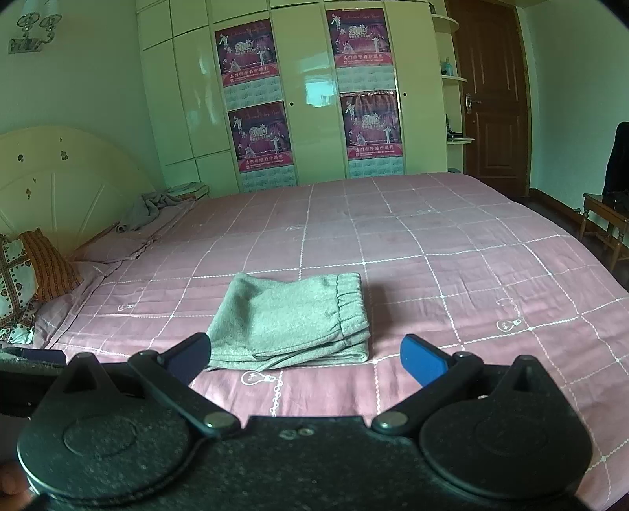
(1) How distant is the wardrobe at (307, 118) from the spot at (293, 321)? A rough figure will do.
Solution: 168 cm.
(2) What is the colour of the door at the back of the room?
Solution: The door is brown.
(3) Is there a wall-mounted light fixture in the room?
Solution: Yes, a light fixture is mounted on the wall at the upper left.
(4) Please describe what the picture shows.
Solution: The picture shows a bedroom in which a folded piece of fabric lies on a large bed, with a black gripper in the foreground and tall cabinets bearing posters in the background.
